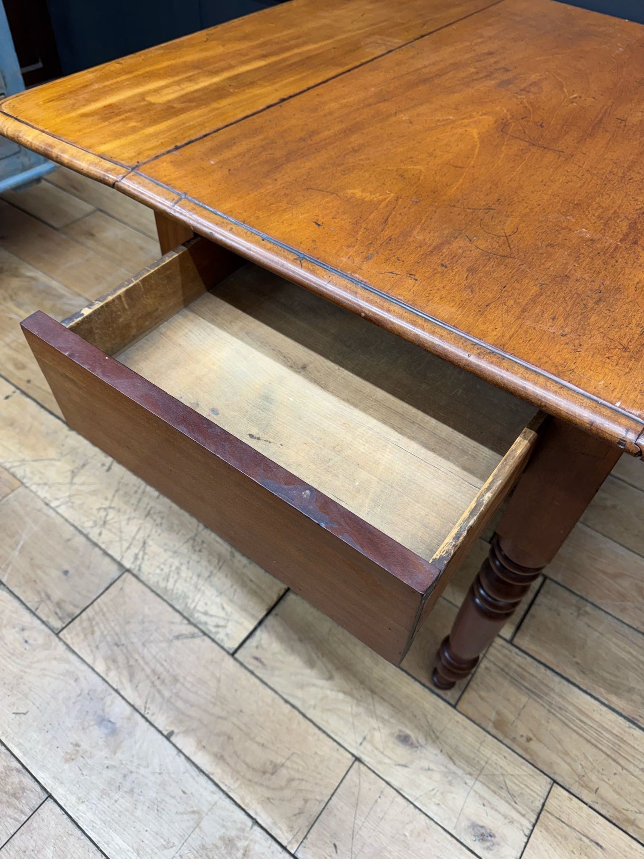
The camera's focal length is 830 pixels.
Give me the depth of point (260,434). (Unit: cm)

Roughly 124.1 centimetres.

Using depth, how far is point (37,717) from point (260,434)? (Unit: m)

Roughly 0.700 metres.

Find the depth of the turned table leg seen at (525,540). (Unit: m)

Roughly 1.215 metres.

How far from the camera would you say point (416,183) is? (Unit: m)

Roughly 1.250 metres.

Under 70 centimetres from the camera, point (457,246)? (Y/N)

N.

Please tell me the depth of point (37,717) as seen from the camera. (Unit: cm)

Roughly 148.6 centimetres.

